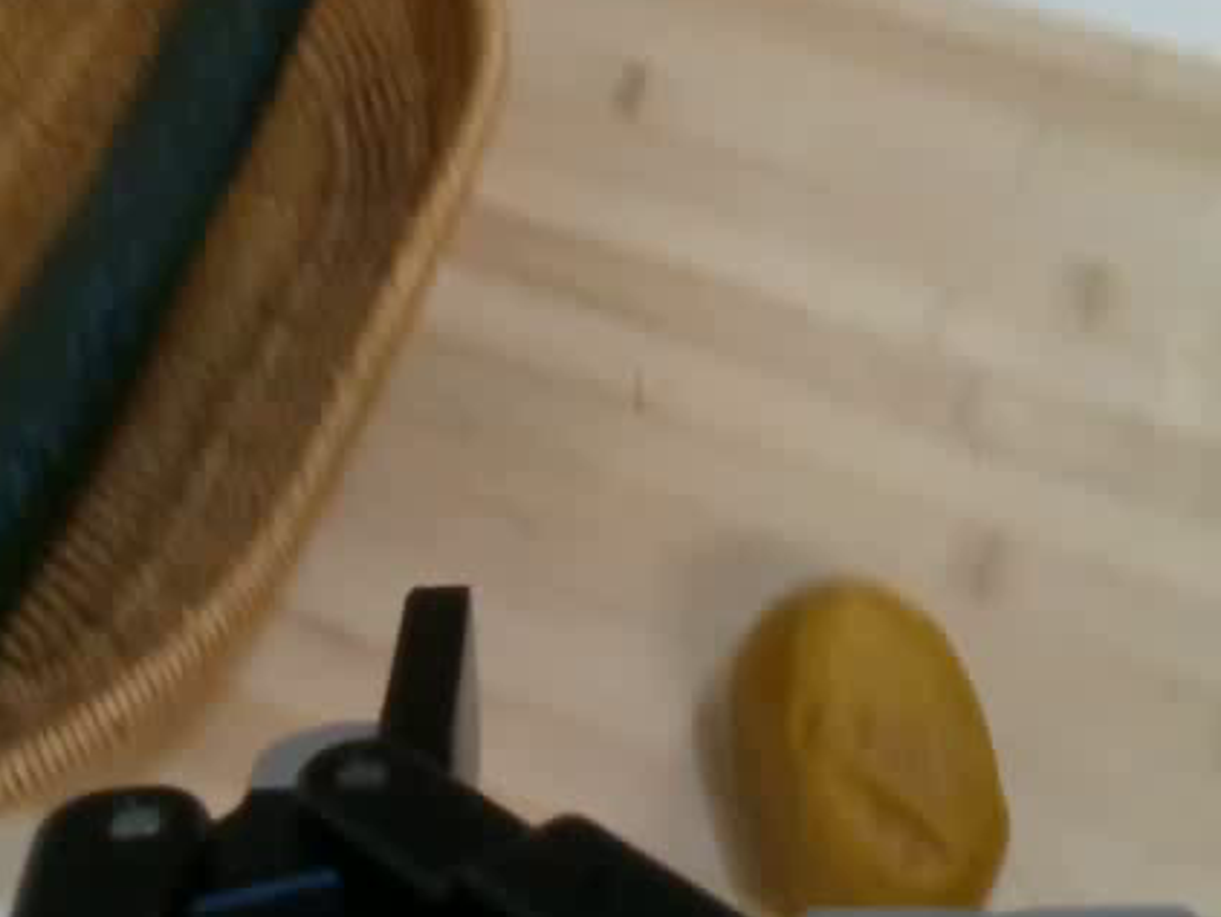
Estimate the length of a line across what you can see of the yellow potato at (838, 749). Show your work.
Physical size: about 5.9 cm
Edge pixels: (732, 755), (992, 741)
Apparent size = sqrt((992 - 732)^2 + (755 - 741)^2) = 260 px
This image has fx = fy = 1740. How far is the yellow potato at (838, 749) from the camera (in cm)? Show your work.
Depth = focal length * physical size / apparent size = 1740 * 5.9 / 260 = 39.5 cm
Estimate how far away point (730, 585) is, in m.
0.46
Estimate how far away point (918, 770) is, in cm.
38.8
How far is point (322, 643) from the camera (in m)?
0.45
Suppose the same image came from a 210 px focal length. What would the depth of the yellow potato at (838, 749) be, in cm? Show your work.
Depth = focal length * physical size / apparent size = 210 * 5.9 / 260 = 4.8 cm
